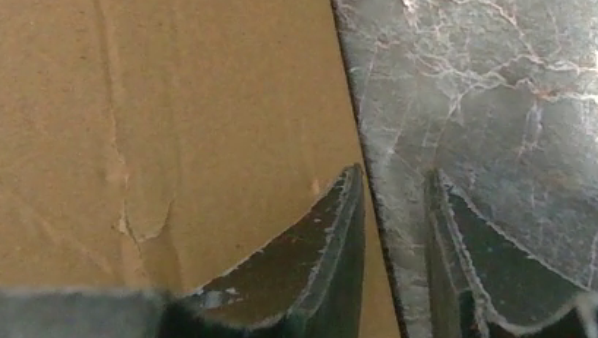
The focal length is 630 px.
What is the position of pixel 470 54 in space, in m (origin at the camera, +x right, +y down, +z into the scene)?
(0.039, -0.026, 0.138)

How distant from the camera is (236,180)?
13.7 cm

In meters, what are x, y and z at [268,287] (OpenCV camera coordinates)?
(-0.003, 0.014, 0.082)

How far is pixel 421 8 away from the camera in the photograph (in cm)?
14.8

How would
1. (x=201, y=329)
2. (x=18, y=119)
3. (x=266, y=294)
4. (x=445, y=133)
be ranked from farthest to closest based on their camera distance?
1. (x=445, y=133)
2. (x=18, y=119)
3. (x=266, y=294)
4. (x=201, y=329)

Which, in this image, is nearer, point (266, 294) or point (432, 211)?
point (266, 294)

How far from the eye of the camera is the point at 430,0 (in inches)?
5.74

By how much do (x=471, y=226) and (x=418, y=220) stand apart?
0.186ft

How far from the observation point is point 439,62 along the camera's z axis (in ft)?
0.479

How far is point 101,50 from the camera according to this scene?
12.2 cm

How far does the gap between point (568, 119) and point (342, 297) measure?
2.36 inches

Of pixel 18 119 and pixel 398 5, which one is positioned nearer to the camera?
pixel 18 119

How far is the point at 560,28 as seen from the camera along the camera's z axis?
11.9cm

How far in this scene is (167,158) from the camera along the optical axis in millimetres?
127

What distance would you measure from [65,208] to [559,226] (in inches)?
3.66

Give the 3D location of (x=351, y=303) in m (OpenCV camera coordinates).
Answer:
(0.010, 0.023, 0.113)

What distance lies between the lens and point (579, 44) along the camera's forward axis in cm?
11.6

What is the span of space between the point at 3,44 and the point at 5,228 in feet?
0.098

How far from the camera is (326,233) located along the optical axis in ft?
0.334

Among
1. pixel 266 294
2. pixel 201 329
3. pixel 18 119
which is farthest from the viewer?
pixel 18 119

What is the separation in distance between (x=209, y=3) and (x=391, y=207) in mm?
69

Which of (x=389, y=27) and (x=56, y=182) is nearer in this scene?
(x=56, y=182)

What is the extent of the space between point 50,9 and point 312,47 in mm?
63
